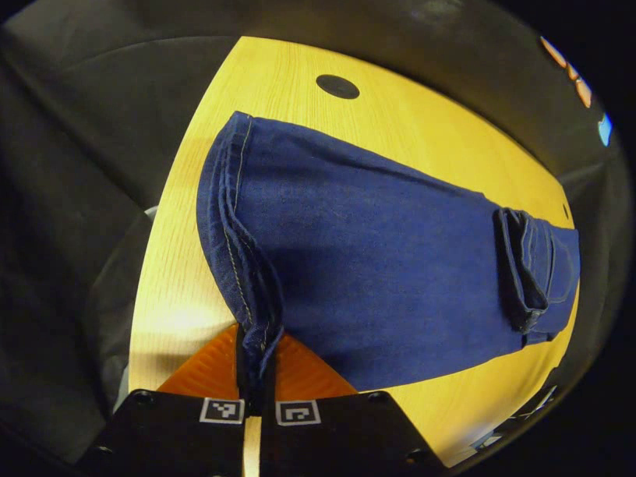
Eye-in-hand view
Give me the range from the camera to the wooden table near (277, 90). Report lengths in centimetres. 20.4 centimetres.
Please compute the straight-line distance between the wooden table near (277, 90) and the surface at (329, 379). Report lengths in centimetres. 26.2 centimetres.
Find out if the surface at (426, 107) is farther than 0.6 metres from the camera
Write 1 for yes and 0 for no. 0
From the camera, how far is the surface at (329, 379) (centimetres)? 8.7 centimetres.
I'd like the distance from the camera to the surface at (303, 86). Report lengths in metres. 0.217 metres.
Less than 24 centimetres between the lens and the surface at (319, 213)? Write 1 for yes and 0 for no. 1
